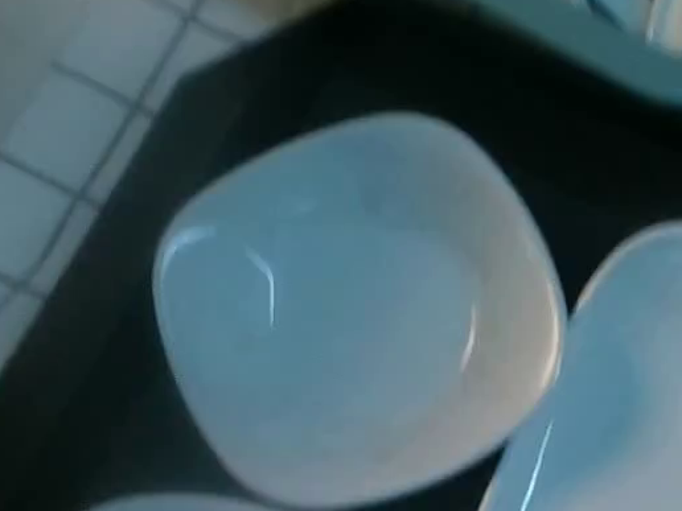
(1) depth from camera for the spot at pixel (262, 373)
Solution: 41.0 cm.
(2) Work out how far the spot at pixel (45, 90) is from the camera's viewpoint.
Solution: 46.0 cm.
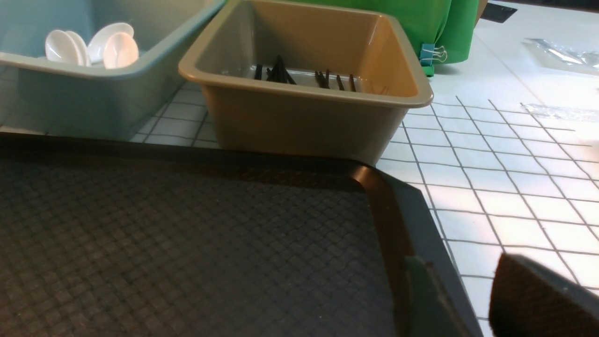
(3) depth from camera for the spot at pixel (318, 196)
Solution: 37.6 cm.
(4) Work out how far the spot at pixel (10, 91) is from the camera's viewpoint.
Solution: 38.2 cm.
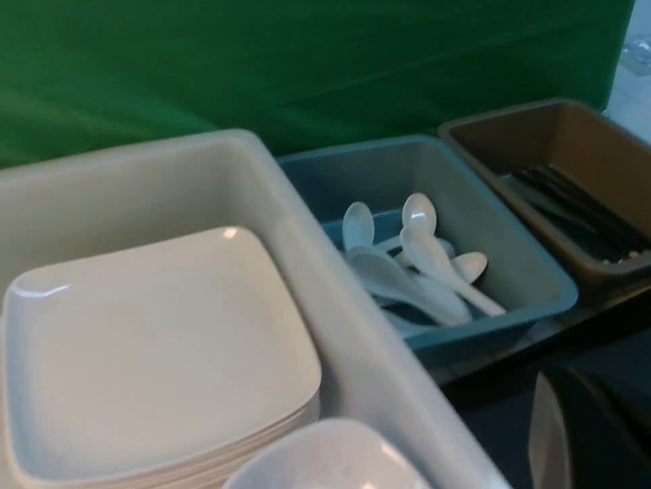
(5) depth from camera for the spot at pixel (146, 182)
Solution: 59.0 cm.
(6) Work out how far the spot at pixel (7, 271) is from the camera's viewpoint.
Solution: 58.6 cm.
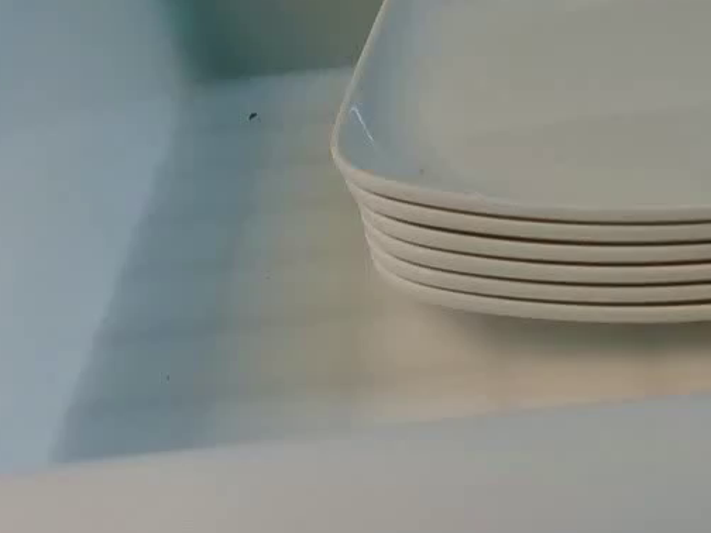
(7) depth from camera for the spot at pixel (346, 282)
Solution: 44.4 cm.
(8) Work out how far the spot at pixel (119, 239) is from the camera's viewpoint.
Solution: 48.5 cm.
